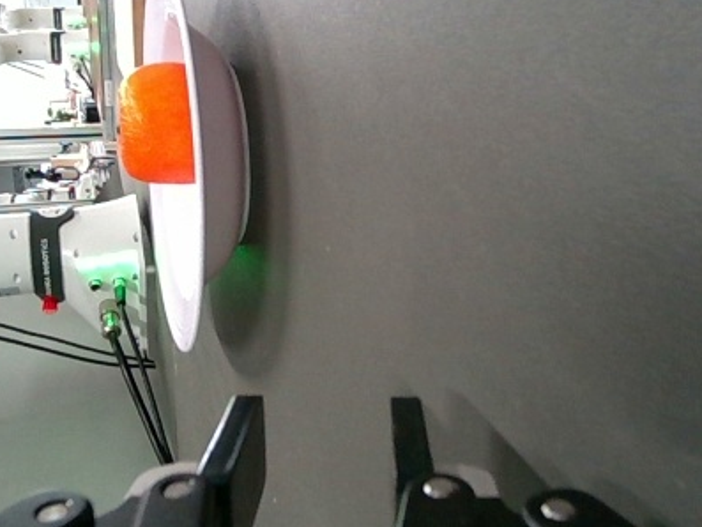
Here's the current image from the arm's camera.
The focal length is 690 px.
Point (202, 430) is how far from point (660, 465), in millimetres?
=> 505 millimetres
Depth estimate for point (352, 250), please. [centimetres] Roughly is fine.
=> 22 centimetres
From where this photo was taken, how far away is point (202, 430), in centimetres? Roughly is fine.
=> 57 centimetres
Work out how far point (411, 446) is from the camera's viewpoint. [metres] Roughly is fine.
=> 0.14 metres
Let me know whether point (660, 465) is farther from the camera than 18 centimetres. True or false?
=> false
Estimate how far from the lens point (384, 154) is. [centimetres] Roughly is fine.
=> 20 centimetres
